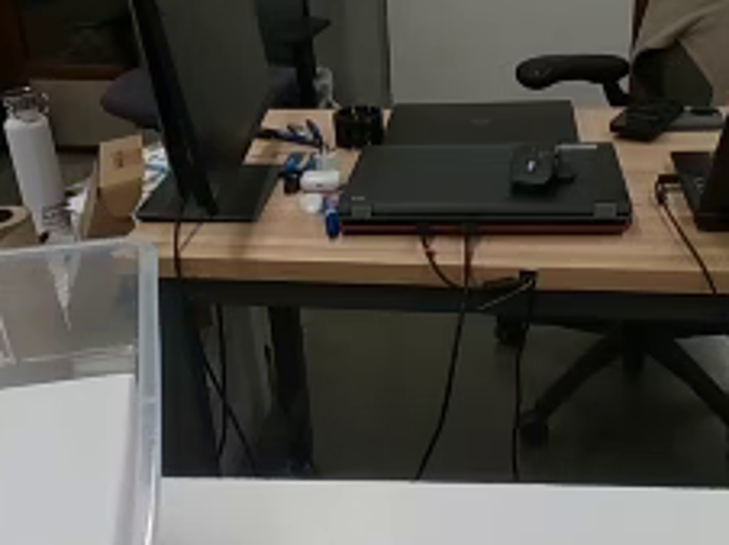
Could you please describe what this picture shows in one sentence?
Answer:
The picture shows a cluttered wooden-topped desk with a monitor, dark laptops, cables and small items, with office chairs behind it and part of a clear plastic container in the foreground.
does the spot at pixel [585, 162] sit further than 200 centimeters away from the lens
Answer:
no
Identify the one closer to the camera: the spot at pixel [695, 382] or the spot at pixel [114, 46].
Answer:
spot at pixel [695, 382]
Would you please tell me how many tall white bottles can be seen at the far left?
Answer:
One bottle
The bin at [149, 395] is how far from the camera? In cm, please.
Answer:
46.8
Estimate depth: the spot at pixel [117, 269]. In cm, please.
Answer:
58.7
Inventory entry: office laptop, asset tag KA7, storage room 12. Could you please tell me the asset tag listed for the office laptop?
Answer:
The asset tag listed for the office laptop is KA7.
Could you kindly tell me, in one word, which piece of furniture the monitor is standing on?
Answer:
Desk
